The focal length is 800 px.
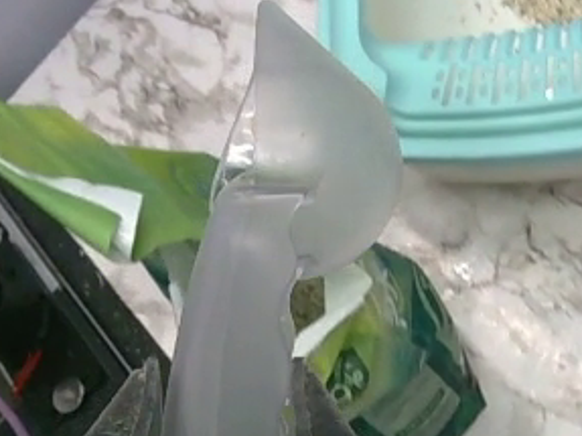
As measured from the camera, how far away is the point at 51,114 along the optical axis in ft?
1.286

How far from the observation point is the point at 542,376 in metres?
0.487

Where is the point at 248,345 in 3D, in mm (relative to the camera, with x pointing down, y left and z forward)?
(23, 8, 142)

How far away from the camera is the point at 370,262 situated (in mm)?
378

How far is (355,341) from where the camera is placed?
351mm

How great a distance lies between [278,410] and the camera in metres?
0.134

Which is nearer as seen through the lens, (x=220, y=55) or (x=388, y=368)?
(x=388, y=368)

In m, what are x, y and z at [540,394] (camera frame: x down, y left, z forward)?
(0.108, -0.152, 0.483)

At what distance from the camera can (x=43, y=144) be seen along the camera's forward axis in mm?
349

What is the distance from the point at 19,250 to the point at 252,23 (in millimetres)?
299

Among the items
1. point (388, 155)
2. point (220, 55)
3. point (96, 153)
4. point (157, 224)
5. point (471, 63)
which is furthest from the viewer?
point (220, 55)

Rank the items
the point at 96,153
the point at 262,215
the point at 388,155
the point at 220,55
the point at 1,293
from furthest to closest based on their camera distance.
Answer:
1. the point at 220,55
2. the point at 1,293
3. the point at 96,153
4. the point at 388,155
5. the point at 262,215

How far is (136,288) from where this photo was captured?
65.6 cm

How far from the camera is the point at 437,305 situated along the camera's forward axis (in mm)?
441

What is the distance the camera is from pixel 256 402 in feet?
0.438

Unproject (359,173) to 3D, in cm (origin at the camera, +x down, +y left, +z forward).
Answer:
(-1.1, -1.7, 19.7)

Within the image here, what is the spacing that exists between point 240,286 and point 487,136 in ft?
1.116

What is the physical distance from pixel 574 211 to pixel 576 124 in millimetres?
97

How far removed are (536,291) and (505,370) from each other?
5.5 cm

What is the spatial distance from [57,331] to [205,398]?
569 millimetres

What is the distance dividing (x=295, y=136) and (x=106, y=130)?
0.590m

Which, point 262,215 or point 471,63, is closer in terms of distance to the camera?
point 262,215

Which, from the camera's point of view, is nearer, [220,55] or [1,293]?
[1,293]
